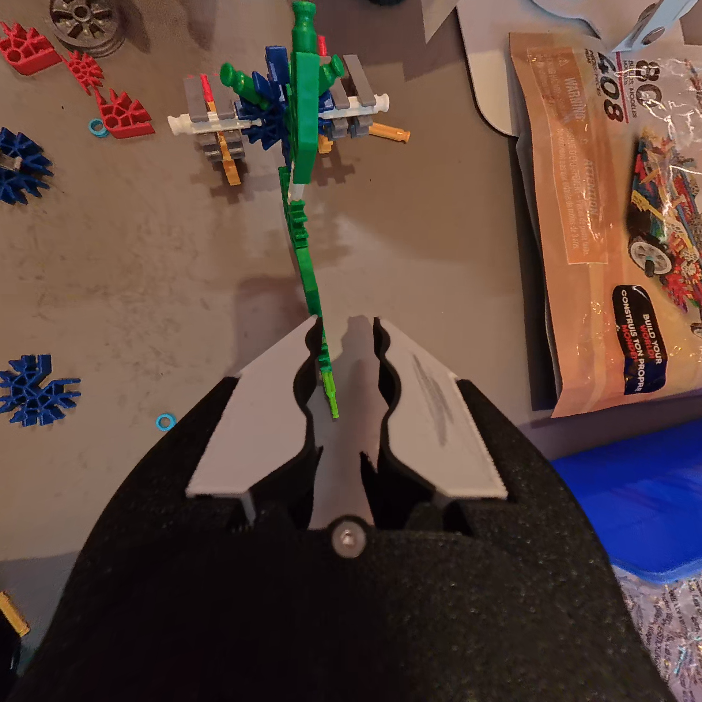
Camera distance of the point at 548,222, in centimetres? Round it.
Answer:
18
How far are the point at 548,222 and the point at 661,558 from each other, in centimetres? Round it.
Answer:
17
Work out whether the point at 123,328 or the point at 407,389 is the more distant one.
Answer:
point at 123,328
